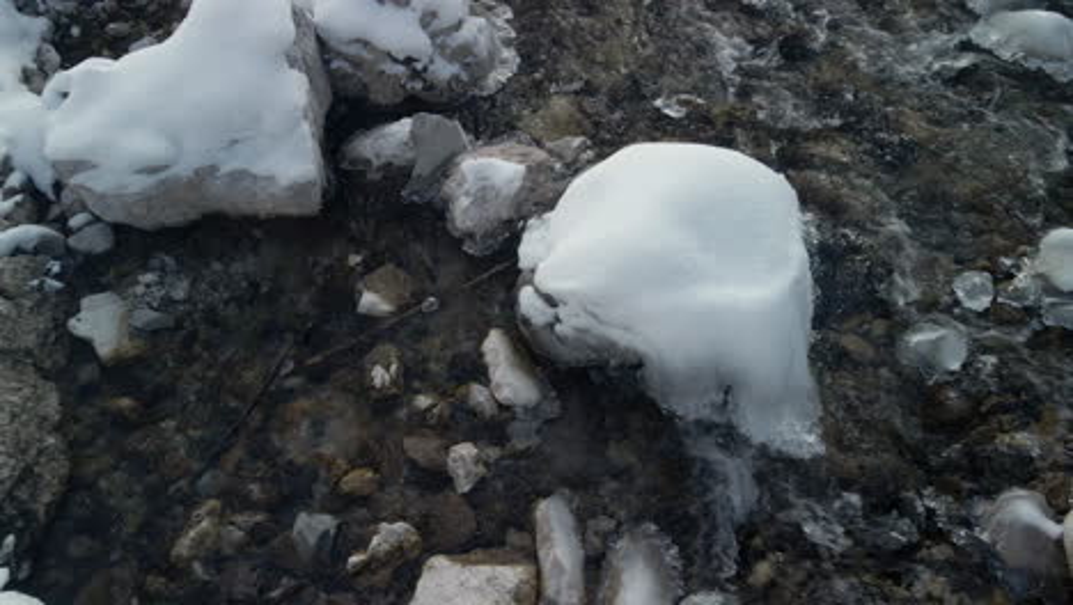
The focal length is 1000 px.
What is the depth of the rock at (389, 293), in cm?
335.9
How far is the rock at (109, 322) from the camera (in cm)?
325.6
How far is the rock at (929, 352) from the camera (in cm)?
317.2
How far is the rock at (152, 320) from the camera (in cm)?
327.5
